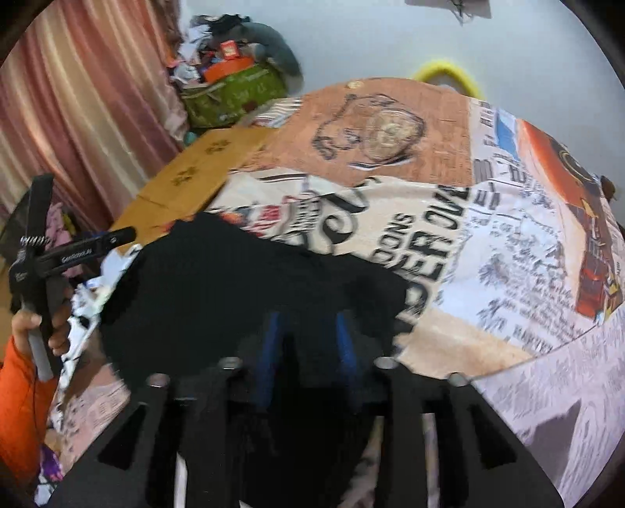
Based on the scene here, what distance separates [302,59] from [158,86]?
3.109ft

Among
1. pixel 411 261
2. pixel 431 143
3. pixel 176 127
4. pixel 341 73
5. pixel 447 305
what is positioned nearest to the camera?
pixel 447 305

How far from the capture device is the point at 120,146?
38.55 inches

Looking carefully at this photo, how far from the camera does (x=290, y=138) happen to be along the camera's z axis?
440 millimetres

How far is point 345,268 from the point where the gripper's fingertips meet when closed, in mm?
67

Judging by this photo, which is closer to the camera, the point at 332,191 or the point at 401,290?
the point at 401,290

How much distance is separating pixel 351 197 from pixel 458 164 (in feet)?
0.583

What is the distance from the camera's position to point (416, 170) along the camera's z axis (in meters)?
0.303

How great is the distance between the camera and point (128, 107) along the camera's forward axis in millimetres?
921

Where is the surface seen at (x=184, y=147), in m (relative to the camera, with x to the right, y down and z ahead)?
(-0.796, -0.730, 1.306)

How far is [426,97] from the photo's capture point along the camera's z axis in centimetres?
39.2

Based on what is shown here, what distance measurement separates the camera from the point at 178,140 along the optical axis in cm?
125.9

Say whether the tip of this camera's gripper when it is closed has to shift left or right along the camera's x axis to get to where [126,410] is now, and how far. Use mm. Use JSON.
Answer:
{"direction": "left", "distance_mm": 56}

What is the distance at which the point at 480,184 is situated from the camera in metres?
0.233

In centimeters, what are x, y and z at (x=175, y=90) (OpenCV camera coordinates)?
(-87.8, -113.9, 114.3)

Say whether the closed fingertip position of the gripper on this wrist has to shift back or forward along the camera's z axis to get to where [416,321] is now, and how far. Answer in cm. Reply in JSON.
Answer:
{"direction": "forward", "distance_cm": 2.1}

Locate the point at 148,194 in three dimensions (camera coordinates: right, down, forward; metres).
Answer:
(-0.441, -0.182, 0.553)

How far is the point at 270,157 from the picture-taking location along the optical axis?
1.366 feet

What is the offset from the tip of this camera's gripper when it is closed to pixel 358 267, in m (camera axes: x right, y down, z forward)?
(0.039, -0.031, 0.052)

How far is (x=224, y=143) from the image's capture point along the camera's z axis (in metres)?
0.601

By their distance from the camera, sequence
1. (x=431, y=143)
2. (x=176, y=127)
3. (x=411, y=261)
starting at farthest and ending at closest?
(x=176, y=127) > (x=431, y=143) > (x=411, y=261)

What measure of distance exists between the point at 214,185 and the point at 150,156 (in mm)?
1114

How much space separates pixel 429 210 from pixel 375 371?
0.213 meters

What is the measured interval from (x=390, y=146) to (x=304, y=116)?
232 millimetres

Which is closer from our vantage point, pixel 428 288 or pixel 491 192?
pixel 428 288

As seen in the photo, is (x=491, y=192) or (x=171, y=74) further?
(x=171, y=74)

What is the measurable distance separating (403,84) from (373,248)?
49.0 centimetres
